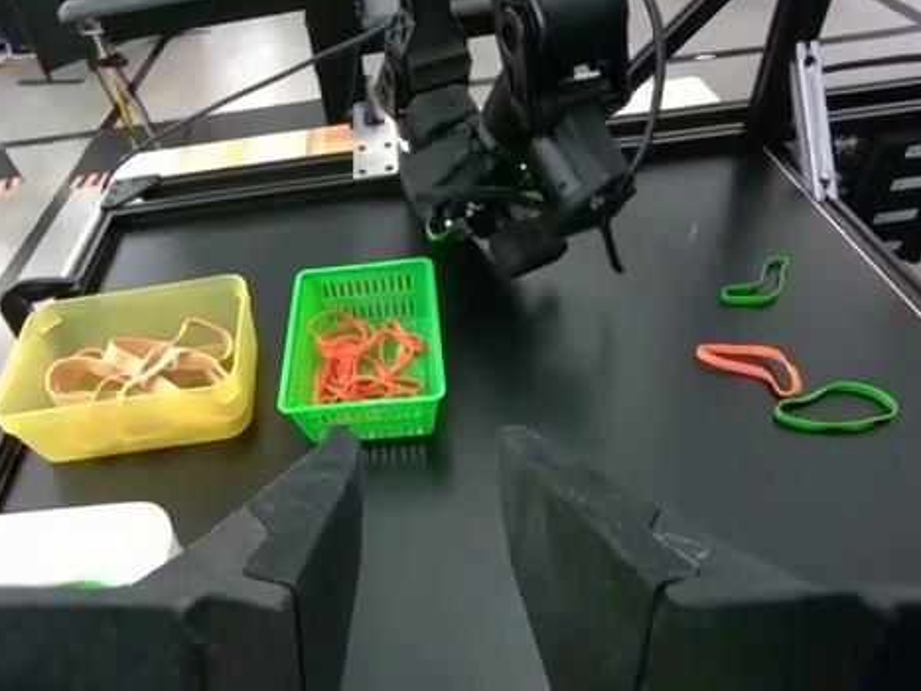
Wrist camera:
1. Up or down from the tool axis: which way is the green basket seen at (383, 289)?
down
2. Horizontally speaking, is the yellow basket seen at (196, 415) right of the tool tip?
no
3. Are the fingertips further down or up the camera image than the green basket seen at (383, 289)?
down
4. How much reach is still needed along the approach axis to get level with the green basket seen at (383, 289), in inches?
17 in
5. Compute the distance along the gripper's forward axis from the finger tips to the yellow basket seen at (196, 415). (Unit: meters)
0.32 m
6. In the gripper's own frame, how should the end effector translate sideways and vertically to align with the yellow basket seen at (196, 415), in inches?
left 6 in and down 6 in
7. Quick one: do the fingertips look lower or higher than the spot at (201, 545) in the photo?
higher
